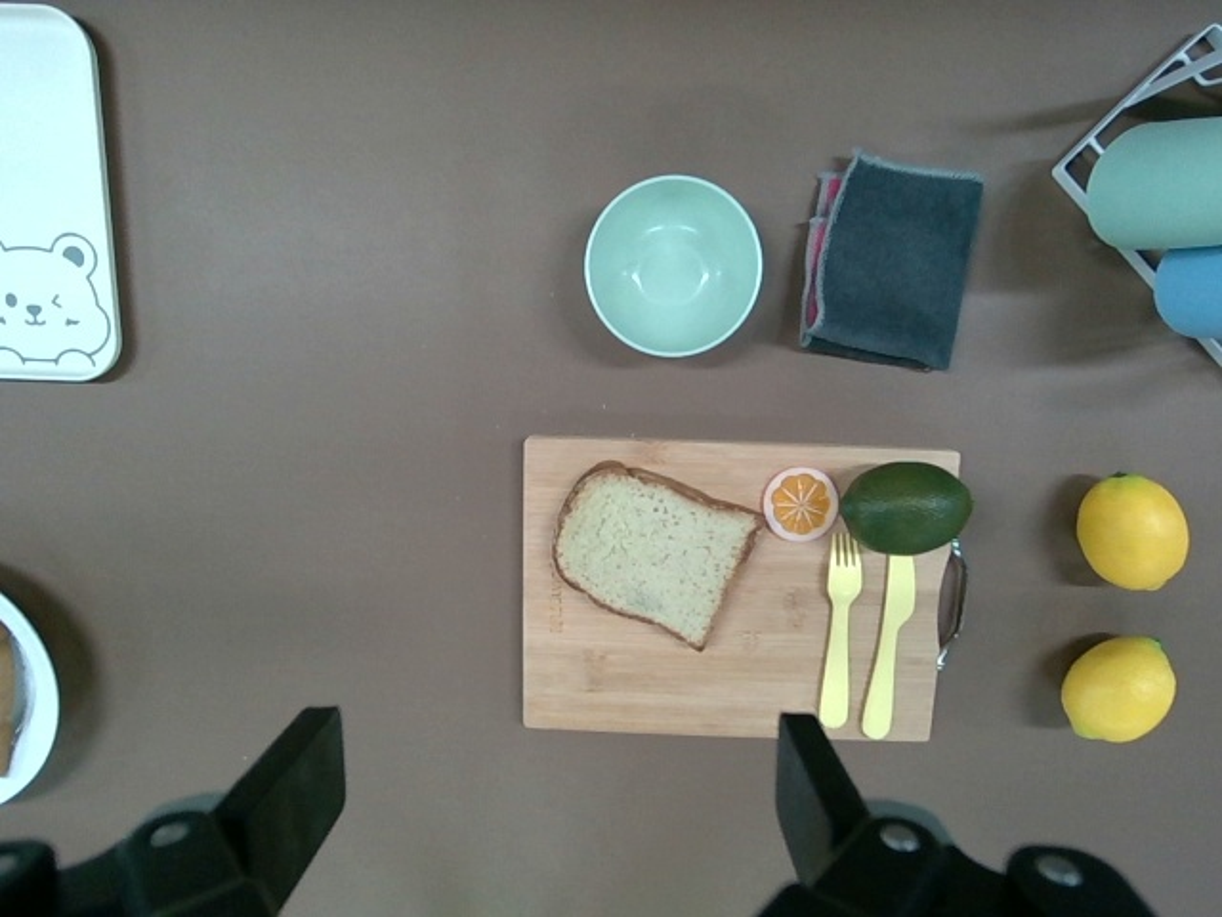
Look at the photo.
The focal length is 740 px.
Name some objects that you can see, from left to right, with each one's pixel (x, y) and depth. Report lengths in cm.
- white plate: [37, 702], 59.5 cm
- white bear tray: [58, 297], 56.8 cm
- wooden cutting board: [587, 665], 59.1 cm
- bread slice: [640, 543], 56.6 cm
- green bowl: [673, 266], 54.0 cm
- orange slice: [799, 505], 55.9 cm
- yellow fork: [844, 583], 56.2 cm
- folded dark cloth: [888, 256], 52.7 cm
- yellow knife: [898, 608], 56.9 cm
- green avocado: [904, 509], 50.2 cm
- yellow lemon: [1119, 690], 53.6 cm
- yellow lemon: [1131, 530], 52.1 cm

